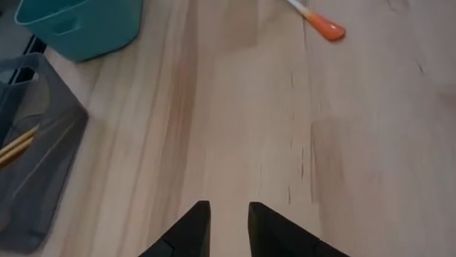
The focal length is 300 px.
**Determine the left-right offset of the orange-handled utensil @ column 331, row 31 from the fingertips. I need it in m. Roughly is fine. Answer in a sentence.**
To line the gripper up with the orange-handled utensil @ column 331, row 31, it needs to move 0.11 metres to the right.

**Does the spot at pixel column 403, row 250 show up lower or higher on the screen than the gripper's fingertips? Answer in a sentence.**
The spot at pixel column 403, row 250 is lower in the picture.

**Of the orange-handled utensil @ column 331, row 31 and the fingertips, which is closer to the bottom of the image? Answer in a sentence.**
The fingertips are closer to the bottom edge than the orange-handled utensil @ column 331, row 31.

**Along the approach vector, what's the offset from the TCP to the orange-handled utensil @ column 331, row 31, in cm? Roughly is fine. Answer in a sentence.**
Ignoring sideways offset, the orange-handled utensil @ column 331, row 31 is ahead of the fingertips along the gripper's axis by 22 centimetres.

